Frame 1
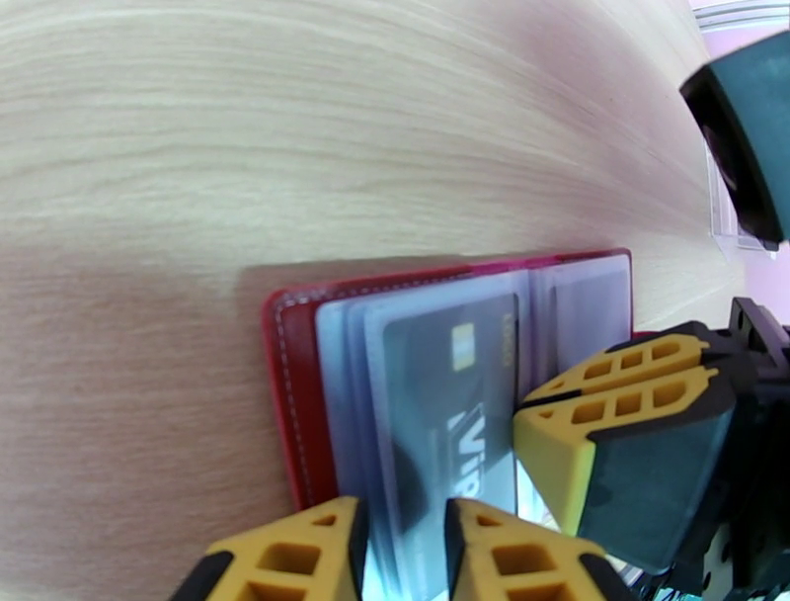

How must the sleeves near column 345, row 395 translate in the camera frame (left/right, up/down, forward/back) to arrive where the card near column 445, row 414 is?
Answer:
Right: 23 millimeters, down: 8 millimeters, forward: 15 millimeters
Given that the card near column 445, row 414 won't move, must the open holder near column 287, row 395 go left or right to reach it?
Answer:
Right
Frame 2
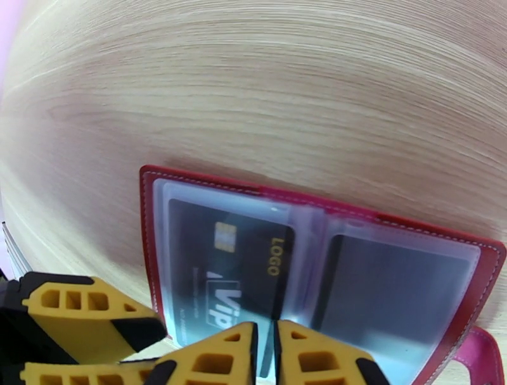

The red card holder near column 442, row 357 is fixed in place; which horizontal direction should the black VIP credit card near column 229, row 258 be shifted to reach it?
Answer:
Right
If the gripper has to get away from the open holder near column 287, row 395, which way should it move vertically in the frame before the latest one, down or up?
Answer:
Down
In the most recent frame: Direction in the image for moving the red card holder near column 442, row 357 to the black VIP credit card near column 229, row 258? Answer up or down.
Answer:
Up
